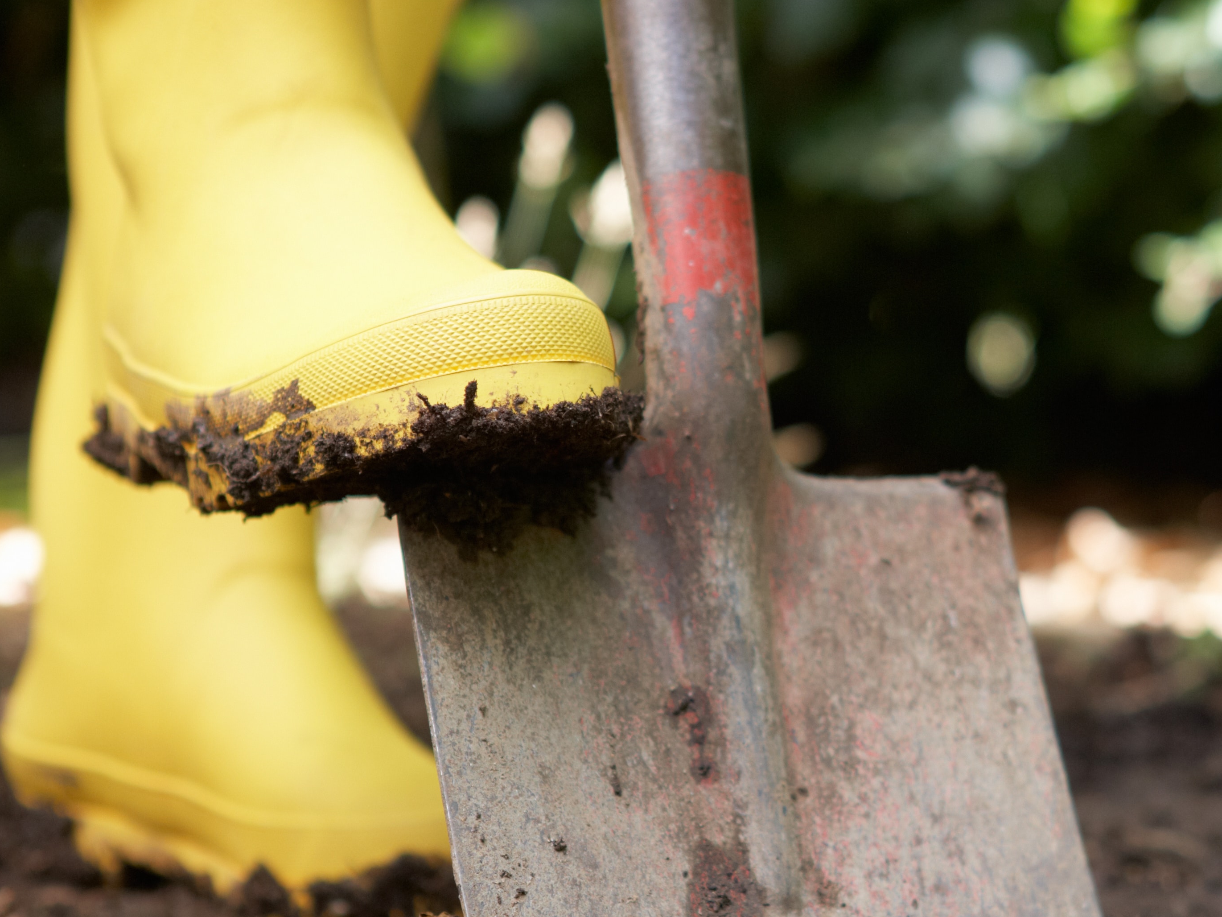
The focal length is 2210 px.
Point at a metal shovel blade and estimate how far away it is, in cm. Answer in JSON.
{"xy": [738, 790], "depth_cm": 66.2}
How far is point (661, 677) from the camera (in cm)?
67.0
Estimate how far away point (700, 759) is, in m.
0.67
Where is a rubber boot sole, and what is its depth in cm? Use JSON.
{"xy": [396, 423], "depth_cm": 60.5}
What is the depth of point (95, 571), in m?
0.82
